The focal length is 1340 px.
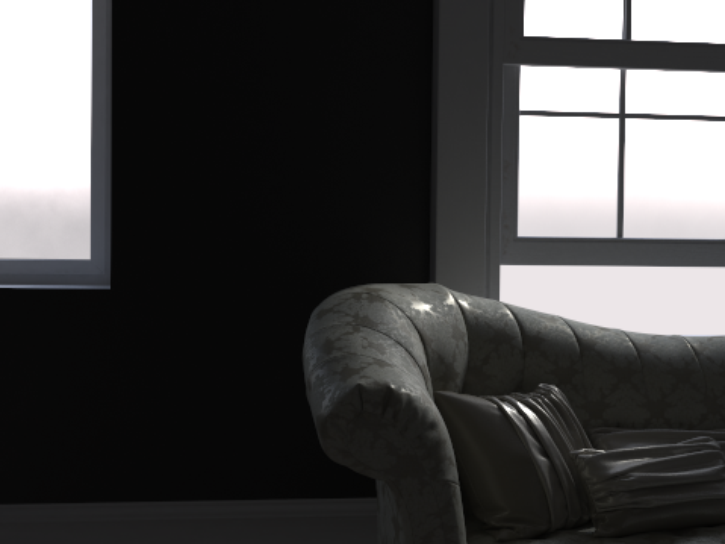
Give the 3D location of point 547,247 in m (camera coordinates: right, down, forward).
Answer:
(0.67, -0.09, 4.87)

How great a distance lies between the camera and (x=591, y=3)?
190 inches

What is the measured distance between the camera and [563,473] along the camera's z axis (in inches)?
150

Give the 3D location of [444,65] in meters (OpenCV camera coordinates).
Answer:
(0.29, -0.72, 4.72)

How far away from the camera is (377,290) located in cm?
395

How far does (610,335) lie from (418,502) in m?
1.39

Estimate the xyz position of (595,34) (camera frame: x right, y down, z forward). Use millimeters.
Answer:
(846, -861, 4840)

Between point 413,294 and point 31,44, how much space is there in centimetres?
192

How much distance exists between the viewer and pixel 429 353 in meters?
3.89

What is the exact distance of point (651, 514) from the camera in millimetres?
3725

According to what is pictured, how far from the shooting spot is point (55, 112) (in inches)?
199

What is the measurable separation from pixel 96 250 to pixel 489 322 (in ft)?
5.39

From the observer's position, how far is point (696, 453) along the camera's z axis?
3901 mm

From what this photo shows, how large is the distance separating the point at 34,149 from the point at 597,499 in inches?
99.7

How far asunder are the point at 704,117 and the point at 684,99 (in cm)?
10

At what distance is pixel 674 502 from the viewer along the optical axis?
12.3 ft

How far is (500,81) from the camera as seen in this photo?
15.7 feet

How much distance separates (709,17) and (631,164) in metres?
0.60
